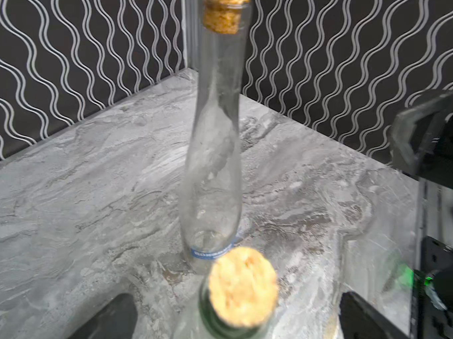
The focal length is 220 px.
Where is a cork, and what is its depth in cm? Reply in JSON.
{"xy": [229, 8], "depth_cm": 11.4}
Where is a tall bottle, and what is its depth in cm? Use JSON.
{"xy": [210, 196], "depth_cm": 21.2}
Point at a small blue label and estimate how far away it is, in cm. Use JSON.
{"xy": [203, 255], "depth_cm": 27.6}
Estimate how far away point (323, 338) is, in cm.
30.9
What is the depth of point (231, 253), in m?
0.076
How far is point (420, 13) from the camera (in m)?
0.404
